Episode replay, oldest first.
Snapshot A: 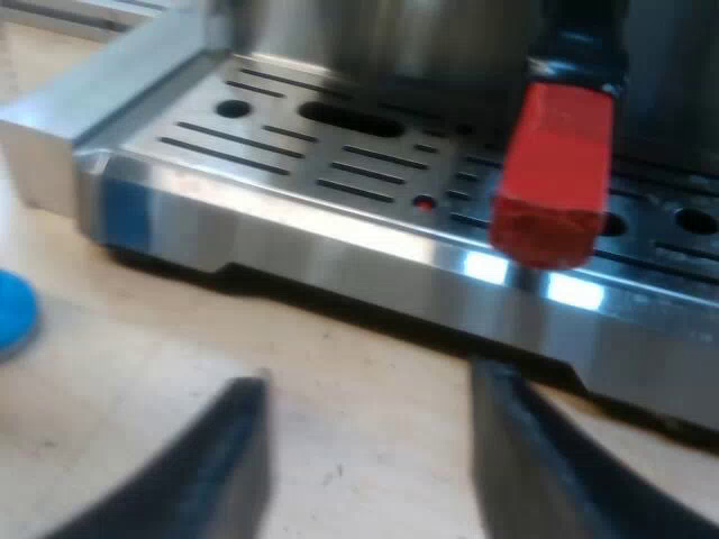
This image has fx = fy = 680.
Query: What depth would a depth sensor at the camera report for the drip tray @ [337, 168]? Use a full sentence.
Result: The depth of the drip tray @ [337, 168] is 31.2cm.
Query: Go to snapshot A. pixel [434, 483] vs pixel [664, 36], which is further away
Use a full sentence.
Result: Of pixel [434, 483] and pixel [664, 36], the more distant from the viewpoint is pixel [664, 36].
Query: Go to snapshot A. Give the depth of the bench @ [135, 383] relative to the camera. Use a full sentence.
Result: Looking through the camera, the bench @ [135, 383] is about 28.6cm away.
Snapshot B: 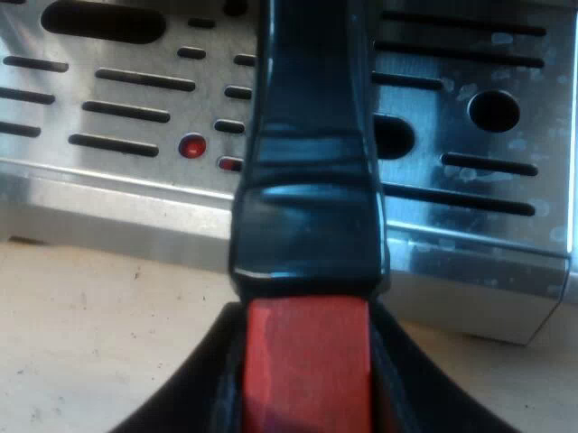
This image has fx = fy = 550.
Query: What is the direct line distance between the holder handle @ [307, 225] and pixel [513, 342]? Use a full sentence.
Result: From the holder handle @ [307, 225] to pixel [513, 342] it is 15.7cm.
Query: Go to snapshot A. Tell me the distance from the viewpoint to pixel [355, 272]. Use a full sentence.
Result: Seen from the camera, pixel [355, 272] lies at a depth of 27.8cm.
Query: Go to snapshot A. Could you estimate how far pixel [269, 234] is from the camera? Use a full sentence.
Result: Seen from the camera, pixel [269, 234] lies at a depth of 28.3cm.
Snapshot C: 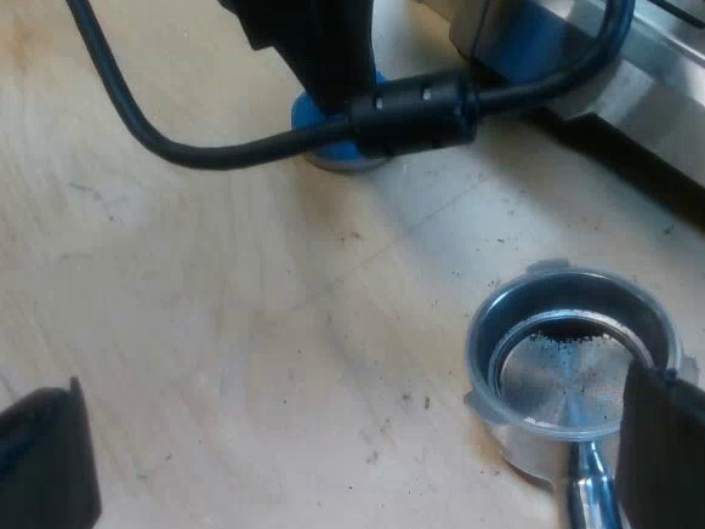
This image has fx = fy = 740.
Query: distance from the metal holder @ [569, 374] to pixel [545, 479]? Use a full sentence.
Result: The vector from the metal holder @ [569, 374] to pixel [545, 479] has a length of 3.8cm.
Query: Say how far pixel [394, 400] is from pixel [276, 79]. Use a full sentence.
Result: Pixel [394, 400] and pixel [276, 79] sit about 17.7cm from each other.
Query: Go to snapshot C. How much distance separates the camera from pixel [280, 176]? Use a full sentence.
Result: The camera depth at pixel [280, 176] is 31.4cm.
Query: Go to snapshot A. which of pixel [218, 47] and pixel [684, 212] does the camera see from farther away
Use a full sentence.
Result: Of the pair pixel [218, 47] and pixel [684, 212], the one farther out is pixel [218, 47].
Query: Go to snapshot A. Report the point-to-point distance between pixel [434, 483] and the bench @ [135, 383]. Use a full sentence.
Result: As the crow flies, pixel [434, 483] to the bench @ [135, 383] is 12.9cm.
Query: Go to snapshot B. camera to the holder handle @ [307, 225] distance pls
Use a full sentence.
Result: The range from the camera to the holder handle @ [307, 225] is 9.4cm.
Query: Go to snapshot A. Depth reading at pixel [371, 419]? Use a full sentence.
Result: The camera is separated from pixel [371, 419] by 27.9cm.
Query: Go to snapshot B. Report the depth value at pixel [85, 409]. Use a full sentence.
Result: Looking through the camera, pixel [85, 409] is about 23.5cm away.
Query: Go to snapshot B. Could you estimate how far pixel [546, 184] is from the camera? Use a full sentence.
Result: In camera coordinates, pixel [546, 184] has a depth of 19.8cm.
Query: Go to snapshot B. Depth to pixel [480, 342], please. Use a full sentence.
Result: Measured from the camera, pixel [480, 342] is 23.6cm away.
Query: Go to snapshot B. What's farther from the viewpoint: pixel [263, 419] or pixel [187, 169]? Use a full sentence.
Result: Comparing how far pixel [263, 419] and pixel [187, 169] are from the camera, the farther is pixel [187, 169].
